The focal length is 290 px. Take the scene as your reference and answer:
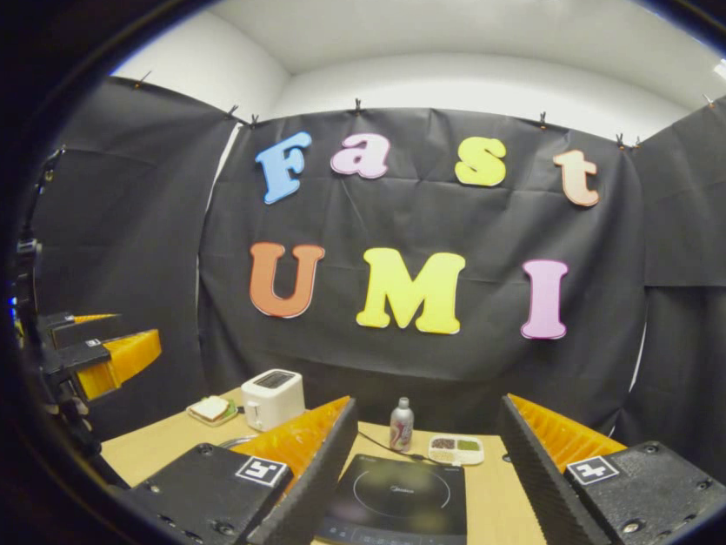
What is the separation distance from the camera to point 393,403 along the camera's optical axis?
0.870 metres

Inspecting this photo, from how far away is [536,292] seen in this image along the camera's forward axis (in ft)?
2.595

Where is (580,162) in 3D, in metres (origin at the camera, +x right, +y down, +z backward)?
(0.858, -0.561, -0.809)

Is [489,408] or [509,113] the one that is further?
[509,113]

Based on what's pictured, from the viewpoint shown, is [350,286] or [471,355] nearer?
[471,355]

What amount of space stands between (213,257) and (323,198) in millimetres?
584

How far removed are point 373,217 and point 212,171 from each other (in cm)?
84.0

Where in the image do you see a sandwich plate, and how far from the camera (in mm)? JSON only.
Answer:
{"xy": [211, 408], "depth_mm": 687}

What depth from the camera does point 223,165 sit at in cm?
125.0

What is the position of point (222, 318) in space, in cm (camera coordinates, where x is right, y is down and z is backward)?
(-62.0, 20.2, -107.6)

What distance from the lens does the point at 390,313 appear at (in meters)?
0.942

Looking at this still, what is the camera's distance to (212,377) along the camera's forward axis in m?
1.078

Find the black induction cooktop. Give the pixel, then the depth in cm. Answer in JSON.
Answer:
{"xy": [400, 501], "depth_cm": 37.1}

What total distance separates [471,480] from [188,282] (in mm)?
1263

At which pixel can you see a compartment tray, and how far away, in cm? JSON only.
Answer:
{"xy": [456, 449], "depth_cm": 59.5}

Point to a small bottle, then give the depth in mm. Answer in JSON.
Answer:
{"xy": [402, 426], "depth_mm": 622}

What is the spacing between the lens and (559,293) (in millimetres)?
759

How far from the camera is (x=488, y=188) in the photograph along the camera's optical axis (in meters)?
0.917

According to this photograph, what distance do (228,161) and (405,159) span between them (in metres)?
0.921

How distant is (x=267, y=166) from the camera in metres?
1.128

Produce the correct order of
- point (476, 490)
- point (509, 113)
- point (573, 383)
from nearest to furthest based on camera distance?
1. point (476, 490)
2. point (573, 383)
3. point (509, 113)
